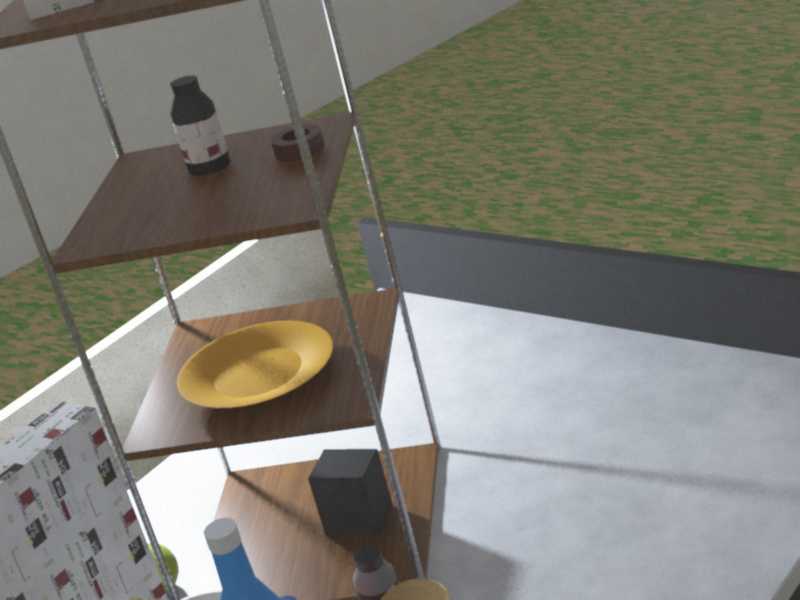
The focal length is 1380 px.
> Work out which of the plate at (254,364) and the surface at (72,215) is closer to the camera.
Options: the plate at (254,364) | the surface at (72,215)
the plate at (254,364)
> Work out which of the surface at (149,443) and the surface at (693,192) is closer to the camera.
Options: the surface at (149,443) | the surface at (693,192)
the surface at (149,443)
> Let me know the depth of the box at (351,492).
Options: 0.92 metres | 1.61 metres
1.61 metres
> Which is nearest the camera out of the surface at (415,487) and the bottle at (372,574)?
Options: the surface at (415,487) | the bottle at (372,574)
the bottle at (372,574)
> The surface at (212,527) vs the surface at (49,496), which is nearer the lens?
Options: the surface at (49,496) | the surface at (212,527)
the surface at (212,527)
